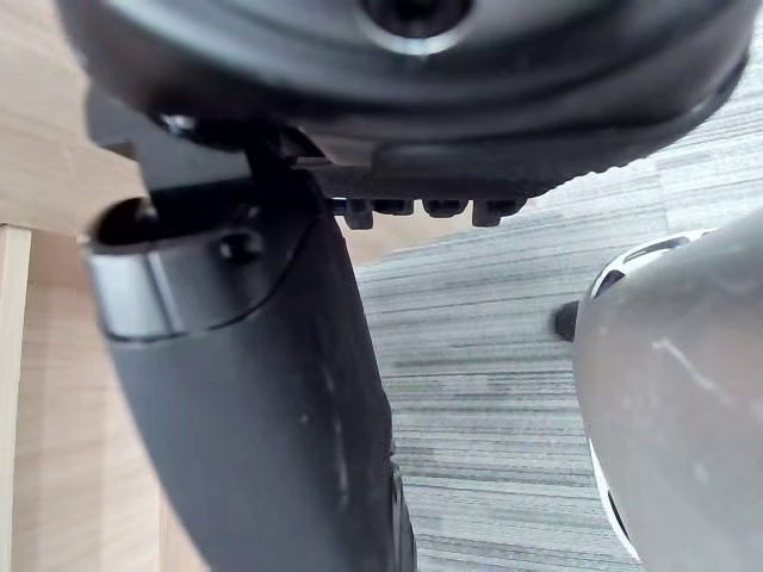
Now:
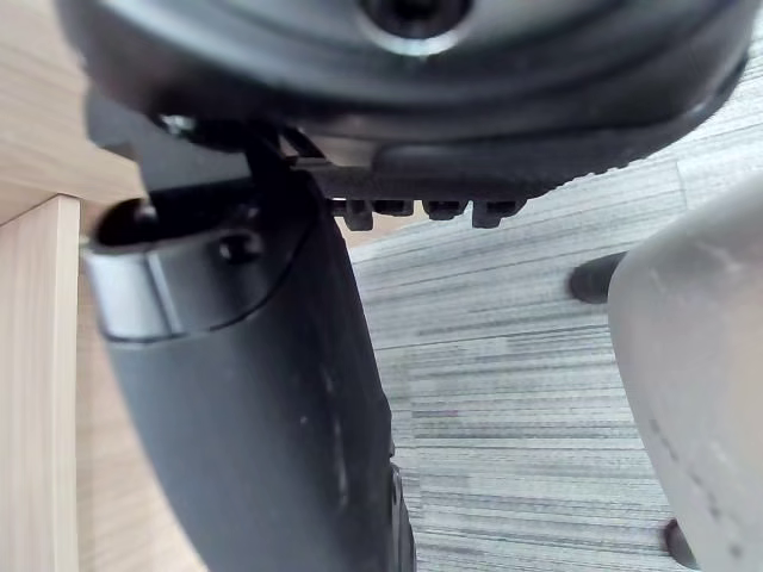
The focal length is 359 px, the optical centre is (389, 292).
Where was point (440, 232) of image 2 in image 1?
[424, 261]
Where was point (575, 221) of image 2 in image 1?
[561, 262]
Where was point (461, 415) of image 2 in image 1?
[437, 453]
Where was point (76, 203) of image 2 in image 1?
[28, 233]
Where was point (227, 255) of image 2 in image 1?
on the gripper
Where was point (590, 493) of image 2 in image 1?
[563, 542]
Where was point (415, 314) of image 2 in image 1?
[395, 344]
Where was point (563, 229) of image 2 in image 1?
[549, 269]
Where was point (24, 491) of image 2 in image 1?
out of view
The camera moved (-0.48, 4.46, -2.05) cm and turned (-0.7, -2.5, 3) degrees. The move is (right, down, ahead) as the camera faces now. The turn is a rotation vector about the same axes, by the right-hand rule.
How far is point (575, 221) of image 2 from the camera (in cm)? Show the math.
Match in image 1: (561, 262)
Lens distortion: small
Corrected for the turn = (561, 262) rotated by (0.7, 2.5, -3) degrees = (579, 247)
Shift in y = 247 − 221 = 26 px
Pixels from centre = 247 − 292 = -45 px
Depth = (focal length × move down − pixels from centre × move ahead) ÷ shift = (359 × 4.46 − (-45) × (-2.05)) ÷ 26 = (1601.14 − 92.25) ÷ 26 = 1508.89 ÷ 26 = 58.0 cm
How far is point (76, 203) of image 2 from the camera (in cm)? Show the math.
Match in image 1: (28, 233)
Lens distortion: small
Corrected for the turn = (28, 233) rotated by (0.7, 2.5, -3) degrees = (55, 249)
Shift in y = 249 − 203 = 46 px
Pixels from centre = 249 − 292 = -43 px
Depth = (focal length × move down − pixels from centre × move ahead) ÷ shift = (359 × 4.46 − (-43) × (-2.05)) ÷ 46 = (1601.14 − 88.15) ÷ 46 = 1512.99 ÷ 46 = 32.9 cm
